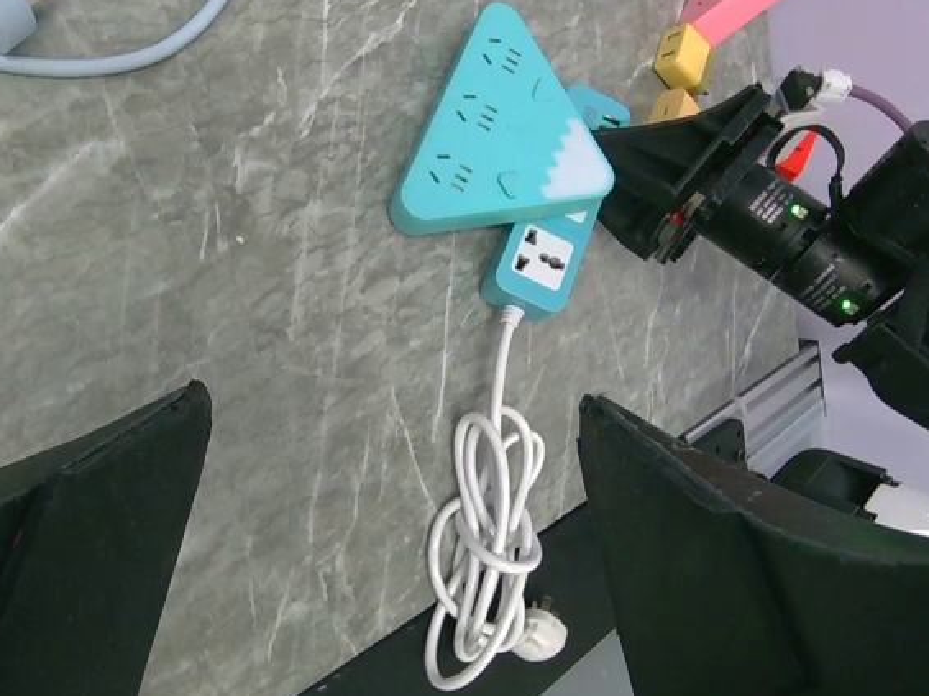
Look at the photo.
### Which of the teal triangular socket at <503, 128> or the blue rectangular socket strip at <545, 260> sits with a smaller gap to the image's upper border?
The teal triangular socket

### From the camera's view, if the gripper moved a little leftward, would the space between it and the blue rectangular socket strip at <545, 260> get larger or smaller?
Larger

